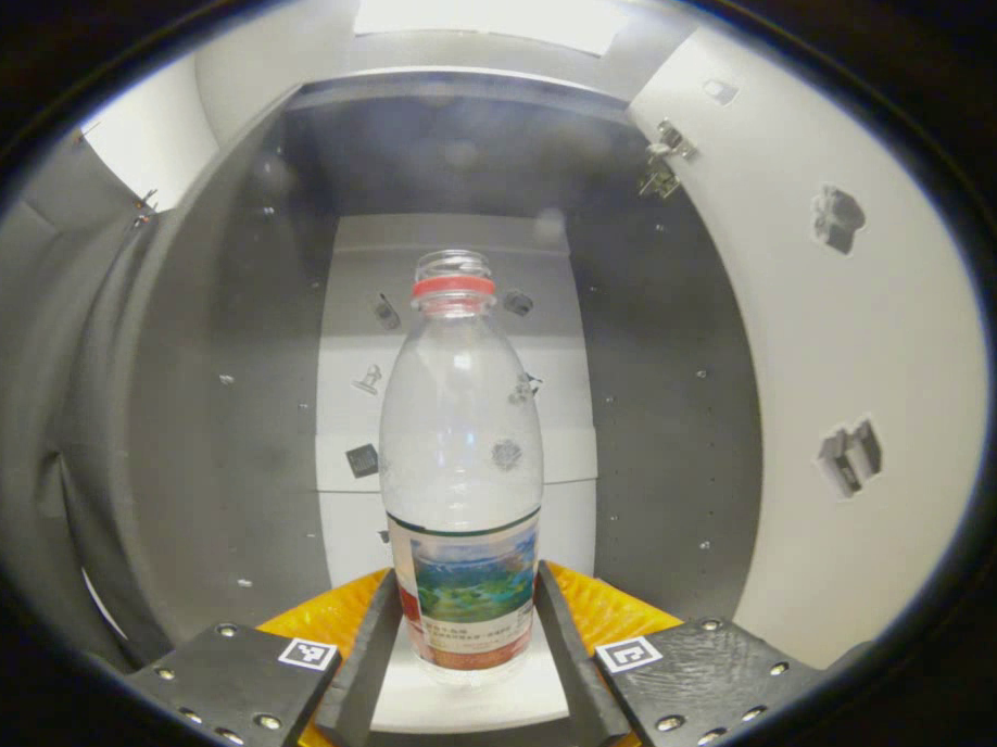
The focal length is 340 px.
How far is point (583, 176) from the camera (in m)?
0.371
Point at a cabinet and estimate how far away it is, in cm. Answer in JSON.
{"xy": [212, 432], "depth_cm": 18.1}
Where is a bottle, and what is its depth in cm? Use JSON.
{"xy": [459, 476], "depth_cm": 10.4}
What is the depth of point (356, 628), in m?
0.087
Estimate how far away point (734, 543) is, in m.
0.184
